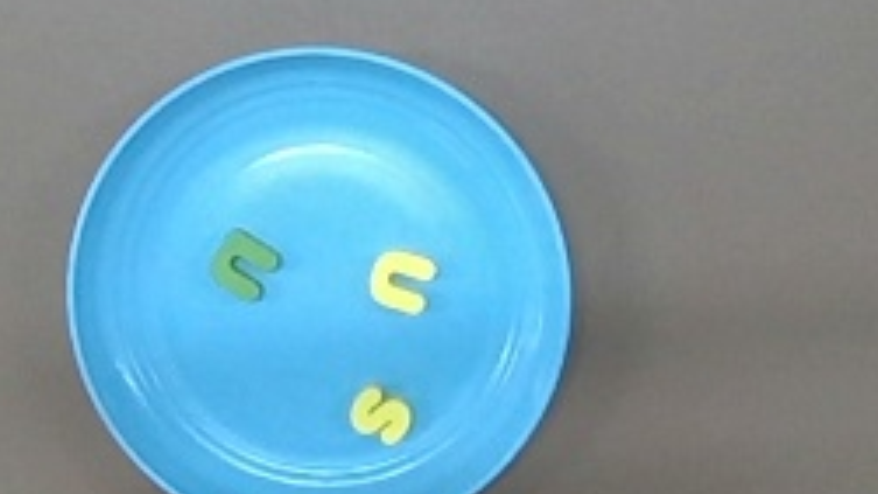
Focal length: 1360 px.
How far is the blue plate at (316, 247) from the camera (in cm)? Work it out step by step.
Real span ~ 19.6 cm
Opposite edges: (68, 296), (568, 296)
Apparent span = 568 - 68 = 500 px
Depth = focal length * real span / apparent span = 1360 * 19.6 / 500 = 53.3 cm
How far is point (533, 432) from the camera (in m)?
0.560
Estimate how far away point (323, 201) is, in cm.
54.4
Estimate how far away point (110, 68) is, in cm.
54.6
